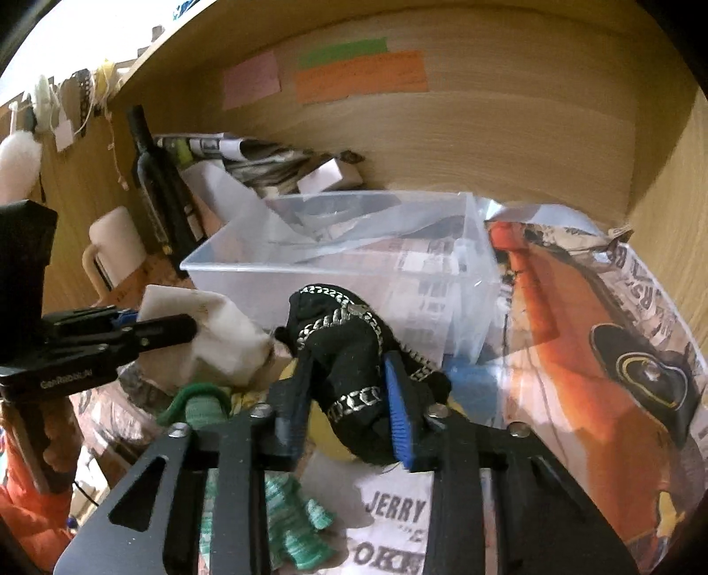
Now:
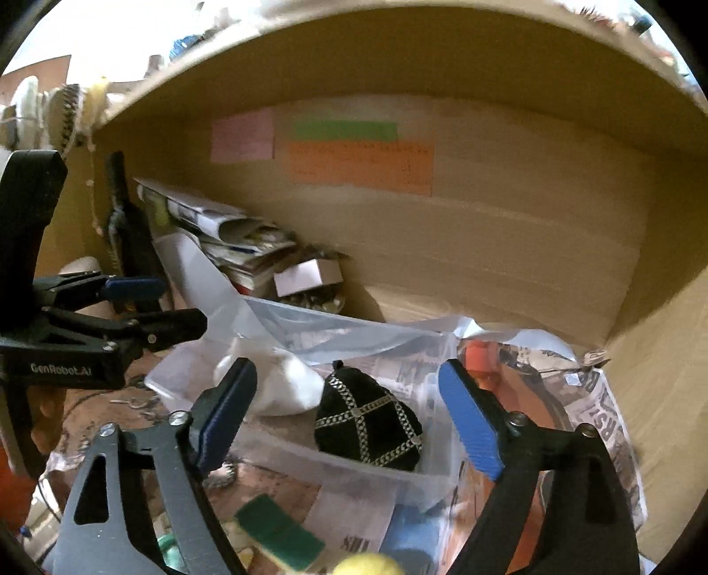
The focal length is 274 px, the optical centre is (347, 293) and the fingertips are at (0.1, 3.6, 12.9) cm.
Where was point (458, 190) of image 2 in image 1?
[451, 83]
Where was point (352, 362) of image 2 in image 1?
[381, 244]
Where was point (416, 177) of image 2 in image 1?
[411, 78]
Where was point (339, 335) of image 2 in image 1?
[366, 219]
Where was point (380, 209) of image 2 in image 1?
[385, 111]
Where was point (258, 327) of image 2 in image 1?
[287, 230]
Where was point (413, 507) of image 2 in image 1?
[463, 356]
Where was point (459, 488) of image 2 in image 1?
[508, 335]
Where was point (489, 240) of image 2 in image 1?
[490, 122]
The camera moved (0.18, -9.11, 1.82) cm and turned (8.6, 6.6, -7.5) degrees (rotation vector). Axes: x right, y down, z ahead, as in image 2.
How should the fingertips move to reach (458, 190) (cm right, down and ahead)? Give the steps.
Same point in image 1: (451, 83)
Lens distortion: too large to triangulate
Estimated depth ≈ 29.3 cm
Right of the camera ≈ 13.4 cm
Down from the camera ≈ -12.3 cm
From the fingertips = (right, down, depth) - fingertips = (13.4, -12.3, 29.3) - (0.1, 3.6, 12.9) = (13.3, -15.9, 16.4) cm
Would the fingertips close on that exact spot? no
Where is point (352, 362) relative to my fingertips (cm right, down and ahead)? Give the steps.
Same point in image 1: (381, 244)
Lens distortion: small
Corrected for the turn = (381, 244) rotated by (-8.6, -6.6, 7.5) degrees = (352, 288)
Disparity in y = 288 - 362 = -74 px
Pixels from centre = 288 - 293 = -5 px
Depth = (focal length * move down - pixels from centre * move ahead) / disparity = (274 * (-9.11) - (-5) * 1.82) / (-74) = (-2496.14 - (-9.1)) / (-74) = -2487.04 / (-74) = 33.6 cm
Right of the camera ≈ 0.7 cm
Down from the camera ≈ 8.7 cm
From the fingertips = (right, down, depth) - fingertips = (0.7, 8.7, 33.6) - (0.1, 3.6, 12.9) = (0.6, 5.1, 20.7) cm
Would the fingertips close on that exact spot? no
